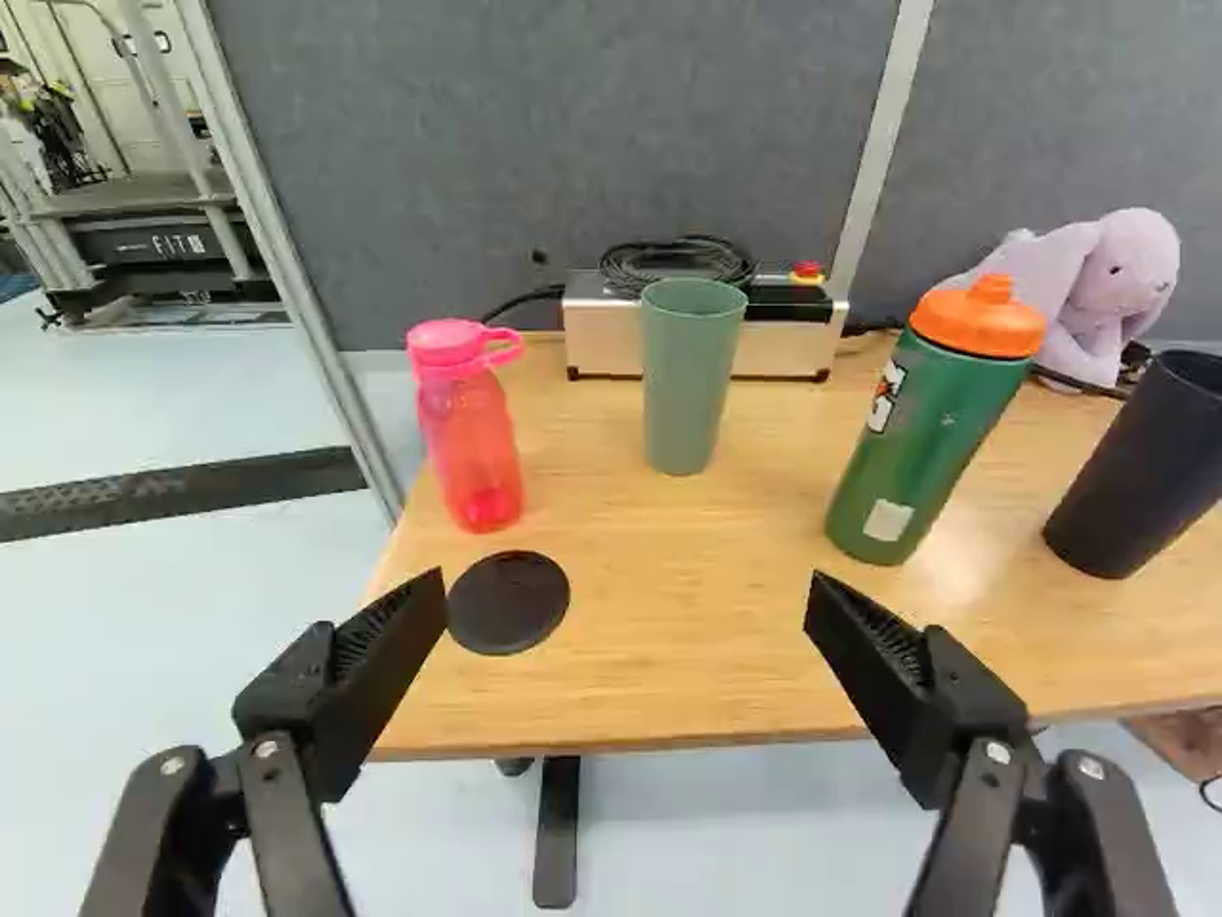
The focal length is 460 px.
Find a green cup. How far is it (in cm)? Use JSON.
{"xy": [680, 342], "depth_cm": 35.4}
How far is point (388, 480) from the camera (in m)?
0.89
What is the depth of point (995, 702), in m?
0.11
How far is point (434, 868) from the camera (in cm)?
71.3
